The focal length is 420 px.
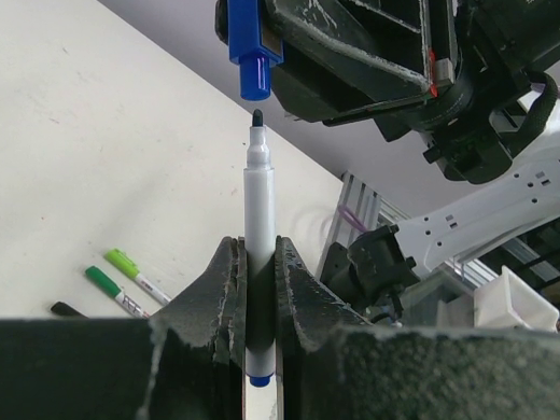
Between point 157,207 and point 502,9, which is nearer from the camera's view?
point 502,9

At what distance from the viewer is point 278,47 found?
0.120m

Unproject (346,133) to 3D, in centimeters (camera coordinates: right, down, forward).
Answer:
(12.4, -14.6, 79.8)

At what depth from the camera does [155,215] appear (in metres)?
0.532

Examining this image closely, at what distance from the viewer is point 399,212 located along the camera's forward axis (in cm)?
86.4

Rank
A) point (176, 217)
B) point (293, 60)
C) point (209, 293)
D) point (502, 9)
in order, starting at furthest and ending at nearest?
point (176, 217)
point (502, 9)
point (293, 60)
point (209, 293)

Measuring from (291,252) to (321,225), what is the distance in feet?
1.902

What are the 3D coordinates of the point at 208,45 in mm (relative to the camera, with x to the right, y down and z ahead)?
(-132, -303, 762)

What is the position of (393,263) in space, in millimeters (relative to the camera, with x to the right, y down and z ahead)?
(136, 64, 516)

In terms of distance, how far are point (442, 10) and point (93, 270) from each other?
0.399 m

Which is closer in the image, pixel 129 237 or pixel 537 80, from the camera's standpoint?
pixel 537 80

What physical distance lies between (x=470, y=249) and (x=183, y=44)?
60.2 cm

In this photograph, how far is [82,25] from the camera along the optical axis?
0.663m

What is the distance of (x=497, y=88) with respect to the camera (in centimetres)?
27.0

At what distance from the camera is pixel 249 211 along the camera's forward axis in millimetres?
123

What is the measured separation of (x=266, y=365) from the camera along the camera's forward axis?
4.88 inches

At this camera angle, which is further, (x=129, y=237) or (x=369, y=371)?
(x=129, y=237)

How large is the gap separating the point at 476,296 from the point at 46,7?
912 mm

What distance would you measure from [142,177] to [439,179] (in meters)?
0.548

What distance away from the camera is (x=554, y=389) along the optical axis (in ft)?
0.104

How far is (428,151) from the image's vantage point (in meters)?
0.313

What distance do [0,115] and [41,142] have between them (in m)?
0.057

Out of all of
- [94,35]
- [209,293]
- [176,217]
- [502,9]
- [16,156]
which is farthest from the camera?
[94,35]
